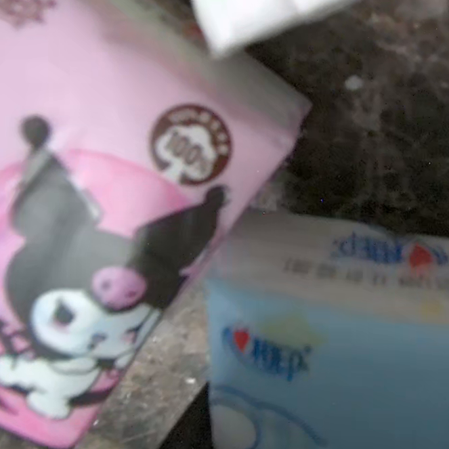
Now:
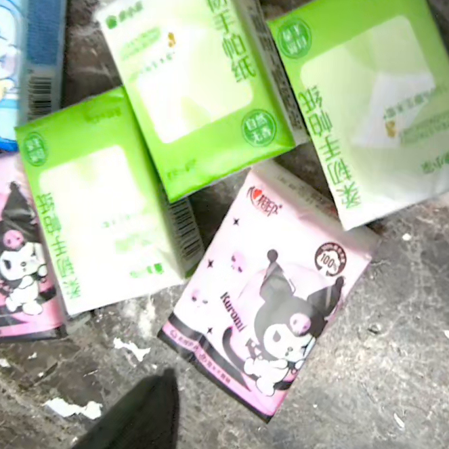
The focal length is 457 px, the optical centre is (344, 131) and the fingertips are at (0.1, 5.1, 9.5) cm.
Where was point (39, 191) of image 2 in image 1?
out of view
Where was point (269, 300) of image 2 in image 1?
[37, 236]
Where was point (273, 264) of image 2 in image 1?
[39, 154]
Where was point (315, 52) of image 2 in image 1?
out of view
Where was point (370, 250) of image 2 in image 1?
[290, 127]
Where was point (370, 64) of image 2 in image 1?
out of view
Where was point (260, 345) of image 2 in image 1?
[26, 331]
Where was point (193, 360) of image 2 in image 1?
out of view
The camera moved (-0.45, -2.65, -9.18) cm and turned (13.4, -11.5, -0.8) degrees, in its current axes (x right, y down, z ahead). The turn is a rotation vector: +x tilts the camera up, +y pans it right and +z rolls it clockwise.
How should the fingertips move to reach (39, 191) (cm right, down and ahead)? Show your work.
Same point in image 1: out of view, so can't triangulate
Depth ~ 17.7 cm
Right of the camera = (x - centre x) * depth / focal length = (39 - 344) * 17.7 / 457 = -11.8 cm
Down from the camera = (y - centre y) * depth / focal length = (191 - 131) * 17.7 / 457 = 2.3 cm
From the fingertips = (right, down, depth) - fingertips = (-11.8, 2.3, 17.7) - (0.1, 5.1, 9.5) = (-11.9, -2.8, 8.2) cm
Would closing now pinch that exact spot? no
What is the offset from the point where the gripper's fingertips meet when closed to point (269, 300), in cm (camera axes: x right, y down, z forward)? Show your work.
Same point in image 1: (37, 236)
Lens distortion: small
Without the rotation = (37, 236) rotated by (-13.4, 11.5, 0.8) degrees = (136, 335)
Shift in x = 136 - 269 = -133 px
Pixels from centre = 136 - 344 = -208 px
Depth = (focal length * move right - pixels from centre * move ahead) / shift = (457 * (-0.45) - (-208) * (-9.18)) / (-133) = (-205.65 - 1909.44) / (-133) = -2115.09 / (-133) = 15.9 cm
Right of the camera ~ -2.6 cm
Down from the camera ~ 5.5 cm
From the fingertips = (right, down, depth) - fingertips = (-2.6, 5.5, 15.9) - (0.1, 5.1, 9.5) = (-2.7, 0.4, 6.4) cm
Would closing now pinch that exact spot? no
